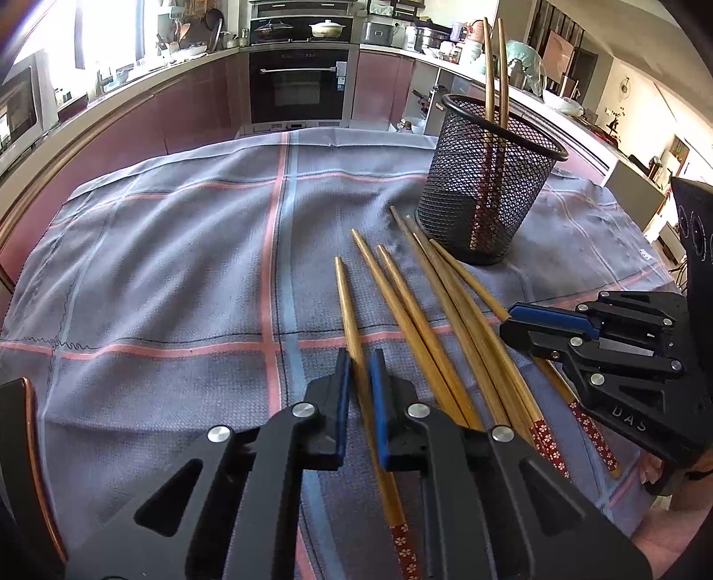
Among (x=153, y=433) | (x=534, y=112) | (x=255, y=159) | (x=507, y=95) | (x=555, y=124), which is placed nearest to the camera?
(x=153, y=433)

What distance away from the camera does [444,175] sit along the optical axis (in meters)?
0.16

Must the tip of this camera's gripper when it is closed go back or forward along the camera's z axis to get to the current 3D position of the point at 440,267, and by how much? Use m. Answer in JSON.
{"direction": "forward", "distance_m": 0.040}

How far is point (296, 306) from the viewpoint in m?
0.14

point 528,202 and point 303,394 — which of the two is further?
point 528,202

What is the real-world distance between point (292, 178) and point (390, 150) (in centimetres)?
11.7

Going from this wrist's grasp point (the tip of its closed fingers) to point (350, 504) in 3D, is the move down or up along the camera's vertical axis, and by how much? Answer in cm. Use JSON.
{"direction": "down", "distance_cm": 5.4}

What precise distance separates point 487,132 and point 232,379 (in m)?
0.18

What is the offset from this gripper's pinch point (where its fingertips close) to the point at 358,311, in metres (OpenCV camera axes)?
(0.000, -0.022, 0.016)

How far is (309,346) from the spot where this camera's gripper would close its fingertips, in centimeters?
2.5

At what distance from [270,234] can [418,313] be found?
0.10m

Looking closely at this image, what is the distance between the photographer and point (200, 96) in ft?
3.01

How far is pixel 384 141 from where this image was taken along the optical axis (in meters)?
0.28

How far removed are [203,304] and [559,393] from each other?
0.22 metres

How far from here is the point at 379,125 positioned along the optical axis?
2089 millimetres

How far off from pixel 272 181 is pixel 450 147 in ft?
0.47

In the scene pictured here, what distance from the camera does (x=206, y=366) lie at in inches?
4.49

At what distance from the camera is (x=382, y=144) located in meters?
0.27

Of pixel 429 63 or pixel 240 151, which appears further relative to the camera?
pixel 429 63

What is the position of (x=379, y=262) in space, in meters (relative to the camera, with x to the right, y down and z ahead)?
(0.013, -0.016, 0.170)

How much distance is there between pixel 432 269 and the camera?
169mm

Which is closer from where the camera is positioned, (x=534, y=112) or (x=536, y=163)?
(x=536, y=163)

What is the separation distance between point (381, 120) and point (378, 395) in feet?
8.13

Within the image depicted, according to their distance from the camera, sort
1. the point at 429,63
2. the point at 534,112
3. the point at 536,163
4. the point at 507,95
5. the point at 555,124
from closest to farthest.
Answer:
1. the point at 536,163
2. the point at 507,95
3. the point at 555,124
4. the point at 534,112
5. the point at 429,63

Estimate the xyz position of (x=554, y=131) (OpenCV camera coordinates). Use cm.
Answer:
(62.3, -49.8, 59.9)

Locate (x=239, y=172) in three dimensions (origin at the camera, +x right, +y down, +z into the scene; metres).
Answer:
(-0.106, -0.103, 0.213)

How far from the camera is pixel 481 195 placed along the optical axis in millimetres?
147
